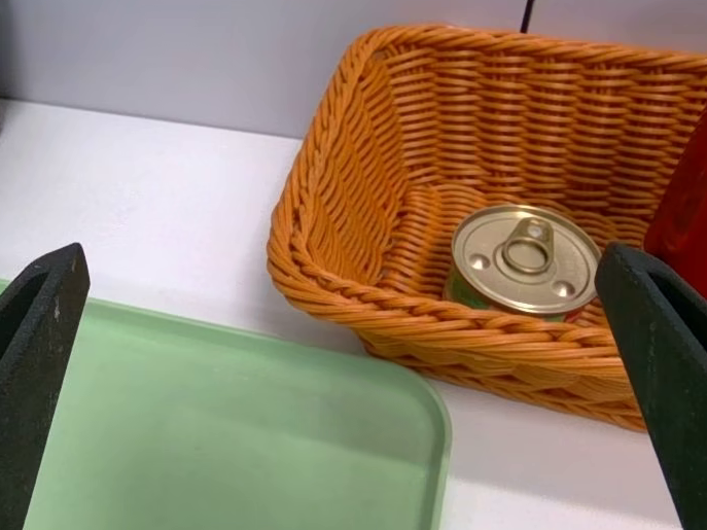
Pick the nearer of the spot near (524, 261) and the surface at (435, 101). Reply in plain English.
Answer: The spot near (524, 261) is the nearer one.
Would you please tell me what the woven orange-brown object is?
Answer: It is a wicker-style basket.
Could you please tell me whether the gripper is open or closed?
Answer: It is open.
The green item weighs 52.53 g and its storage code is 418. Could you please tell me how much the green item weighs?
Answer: The green item weighs 52.53 g.
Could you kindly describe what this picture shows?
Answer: An open gripper is above a white surface with a pale green tray and a woven orange-brown basket holding a pull-tab can and a partly visible red object.
